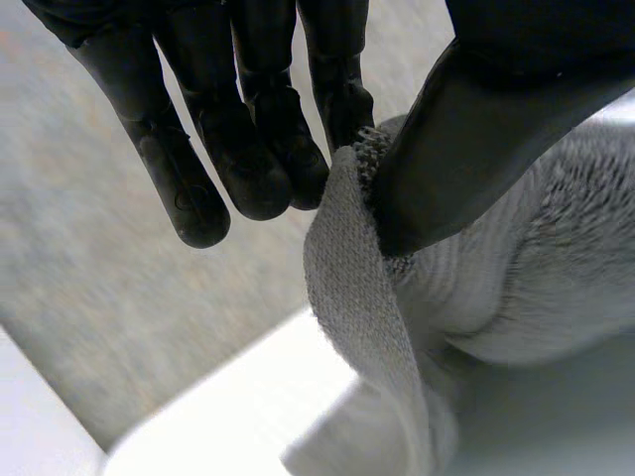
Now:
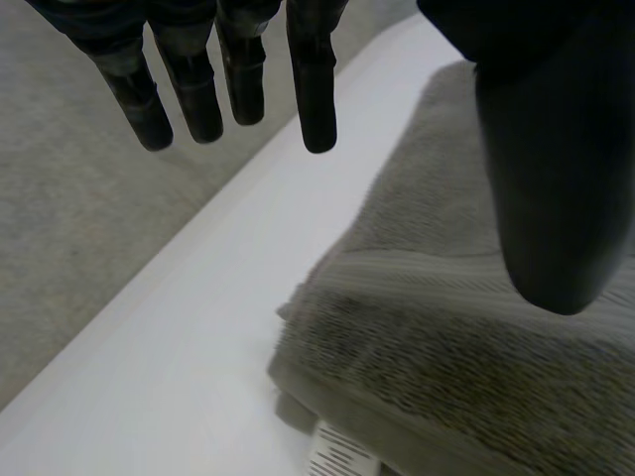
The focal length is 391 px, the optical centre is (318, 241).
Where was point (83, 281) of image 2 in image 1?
[262, 300]
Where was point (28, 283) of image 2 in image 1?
[218, 290]
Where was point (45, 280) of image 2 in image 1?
[232, 291]
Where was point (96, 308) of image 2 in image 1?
[265, 330]
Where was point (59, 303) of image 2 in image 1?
[236, 316]
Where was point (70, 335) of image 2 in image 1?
[237, 350]
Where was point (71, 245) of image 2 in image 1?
[261, 264]
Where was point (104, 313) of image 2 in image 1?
[274, 337]
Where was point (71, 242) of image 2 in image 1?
[262, 261]
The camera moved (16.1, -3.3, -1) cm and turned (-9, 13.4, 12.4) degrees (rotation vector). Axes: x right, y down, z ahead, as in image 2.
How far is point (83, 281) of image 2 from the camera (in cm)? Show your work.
In image 1: (262, 300)
Lens distortion: small
Without the rotation = (262, 300) rotated by (9, -13.4, -12.4) degrees = (174, 261)
Shift in x = 174 − 83 = 91 px
Pixels from centre = 174 − 318 = -144 px
Depth = (focal length × move right − pixels from centre × move ahead) / shift = (391 × 16.1 − (-144) × (-1)) / 91 = (6295.1 − 144) / 91 = 6151.1 / 91 = 67.6 cm
